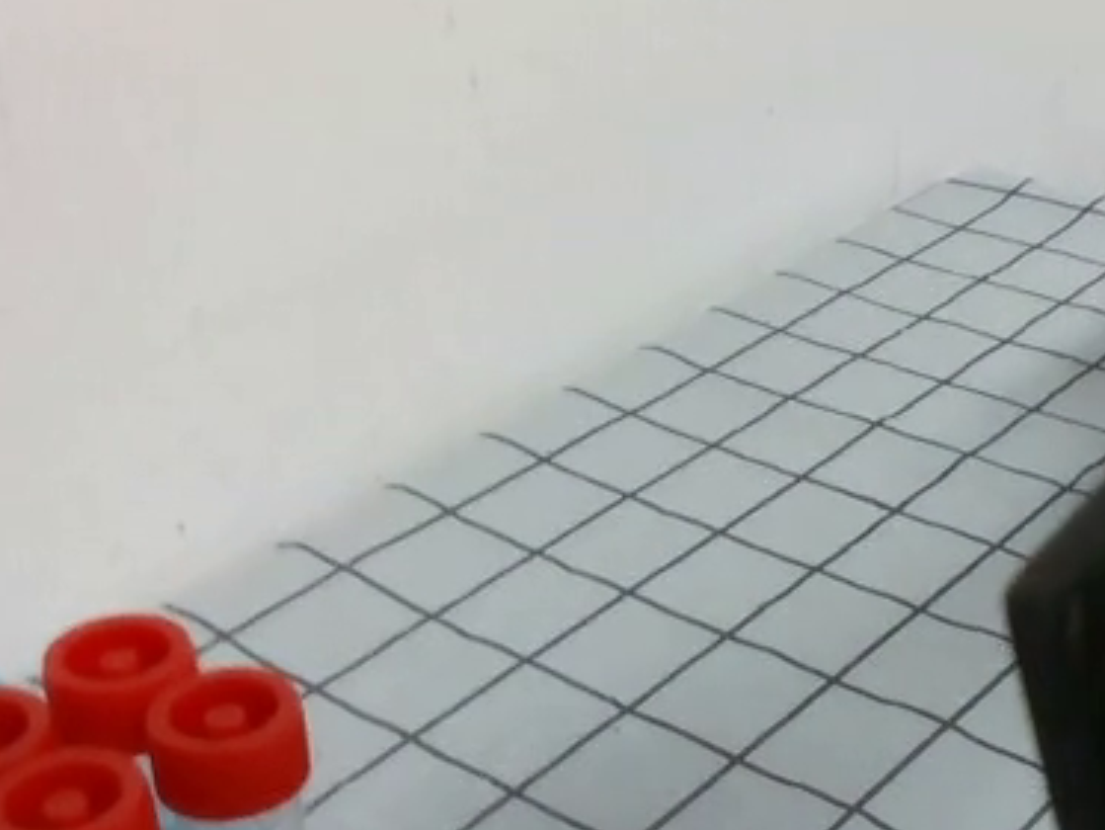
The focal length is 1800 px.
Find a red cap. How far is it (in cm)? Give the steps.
Location: (229, 751)
Opposite edges: (151, 757), (306, 731)
Size in the image = sqrt((306 - 151)^2 + (757 - 731)^2) = 157 px
Real size: about 2.9 cm
Depth = focal length * real size / size in the image = 1800 * 2.9 / 157 = 33.2 cm
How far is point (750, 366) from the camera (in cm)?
79.8
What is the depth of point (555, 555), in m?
0.647
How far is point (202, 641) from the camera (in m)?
0.595
